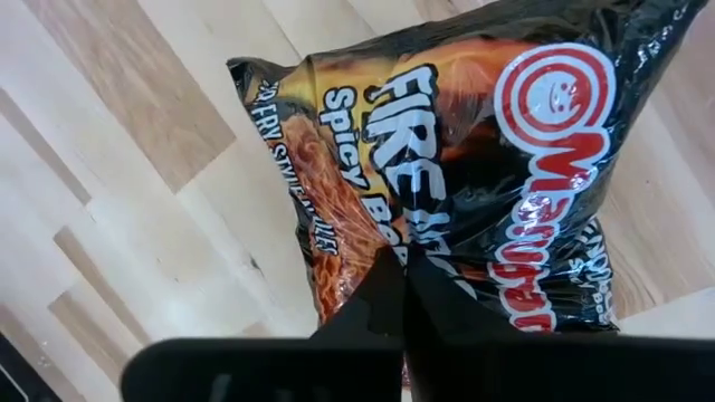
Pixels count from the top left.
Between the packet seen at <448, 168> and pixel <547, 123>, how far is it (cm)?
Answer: The distance of pixel <547, 123> from the packet seen at <448, 168> is about 2.2 centimetres.
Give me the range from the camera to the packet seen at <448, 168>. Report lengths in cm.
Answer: In this image, the depth of the packet seen at <448, 168> is roughly 8.2 centimetres.
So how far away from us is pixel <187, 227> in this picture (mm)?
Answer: The estimated depth of pixel <187, 227> from the camera is 172 millimetres.
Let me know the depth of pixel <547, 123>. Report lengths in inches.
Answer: The camera is separated from pixel <547, 123> by 2.9 inches.
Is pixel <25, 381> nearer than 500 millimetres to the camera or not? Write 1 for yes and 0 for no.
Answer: 1
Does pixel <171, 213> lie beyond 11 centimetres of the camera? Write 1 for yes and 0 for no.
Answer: 1
